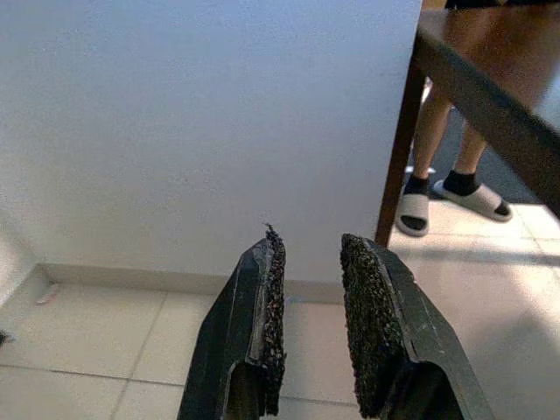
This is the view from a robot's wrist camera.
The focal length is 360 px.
[request] Are the camera and point (239, 361) less than 2 inches apart?
[reply] no
[request] Give the depth of the dark counter leg relative to the camera. Answer in inches.
[reply] 26.2 inches
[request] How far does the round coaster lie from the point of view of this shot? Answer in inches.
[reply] I don't see the round coaster anywhere in the frame.
